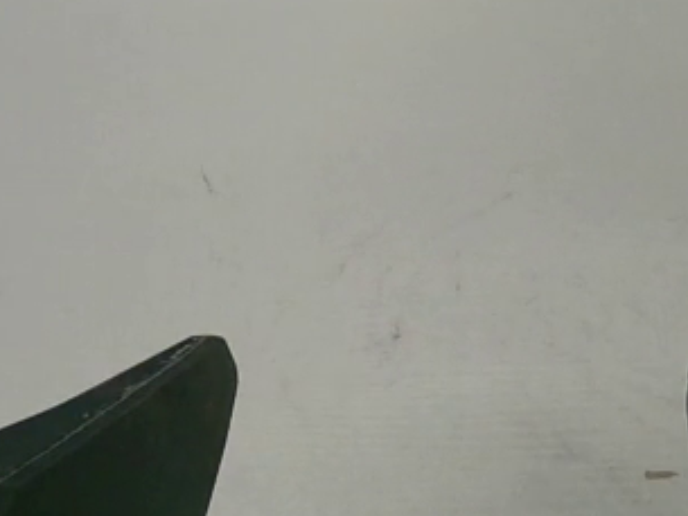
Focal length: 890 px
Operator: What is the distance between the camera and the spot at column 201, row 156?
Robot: roughly 46 centimetres
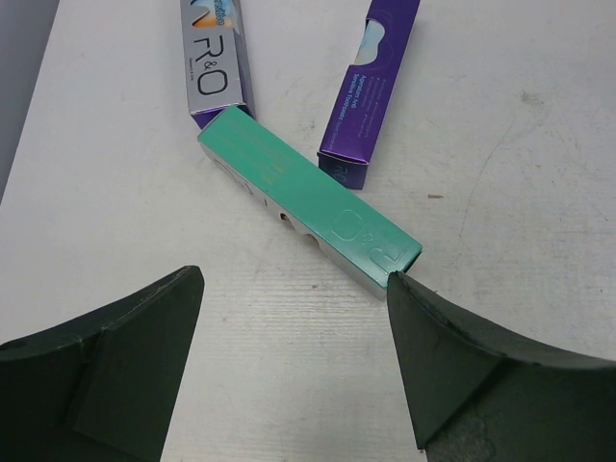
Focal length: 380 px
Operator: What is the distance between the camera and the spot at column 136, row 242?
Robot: roughly 32 centimetres
